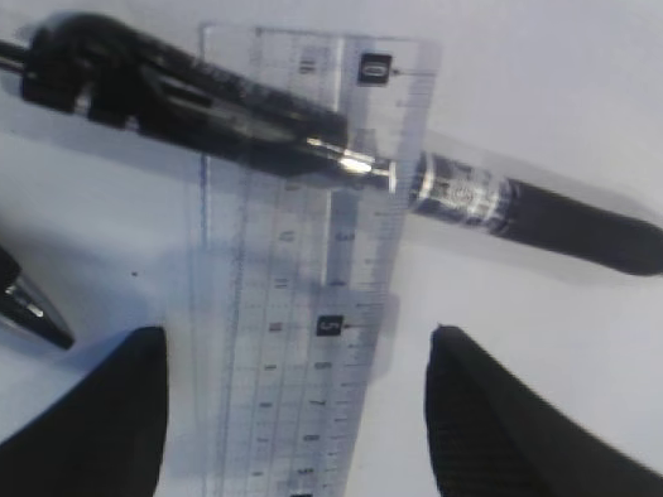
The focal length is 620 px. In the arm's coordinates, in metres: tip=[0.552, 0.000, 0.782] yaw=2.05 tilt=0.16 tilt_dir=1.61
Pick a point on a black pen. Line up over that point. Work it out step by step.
Black pen: pixel (260, 116)
Where the gripper would land: (294, 353)
Gap right in the picture: about -0.007 m
Gap up in the picture: about 0.051 m
Picture right, in the arm's axes = (cos(yaw), sin(yaw)) = (cos(2.05), sin(2.05)) = (-0.461, 0.887)
Picture up, in the arm's axes = (-sin(yaw), cos(yaw)) = (-0.887, -0.461)
Move = gap right * picture right + gap up * picture up = -0.007 * (-0.461, 0.887) + 0.051 * (-0.887, -0.461) = (-0.042, -0.030) m
Target = tip + move = (0.552, 0.000) + (-0.042, -0.030) = (0.510, -0.030) m
Distance to move = sqrt((-0.042)^2 + (-0.030)^2) = 0.052 m
Lined up before moving (within 0.02 m)? 0.052 >= 0.02, so no
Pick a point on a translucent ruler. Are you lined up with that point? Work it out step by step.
Translucent ruler: pixel (298, 304)
Where the gripper would land: (294, 353)
Gap right in the picture: about 0.000 m
Gap up in the picture: about 0.011 m
Picture right, in the arm's axes = (cos(yaw), sin(yaw)) = (cos(2.05), sin(2.05)) = (-0.461, 0.887)
Picture up, in the arm's axes = (-sin(yaw), cos(yaw)) = (-0.887, -0.461)
Move = gap right * picture right + gap up * picture up = 0.000 * (-0.461, 0.887) + 0.011 * (-0.887, -0.461) = (-0.010, -0.005) m
Target = tip + move = (0.552, 0.000) + (-0.010, -0.005) = (0.542, -0.005) m
Distance to move = sqrt((-0.010)^2 + (-0.005)^2) = 0.011 m
Lined up (within 0.02 m)? 0.011 < 0.02, so yes
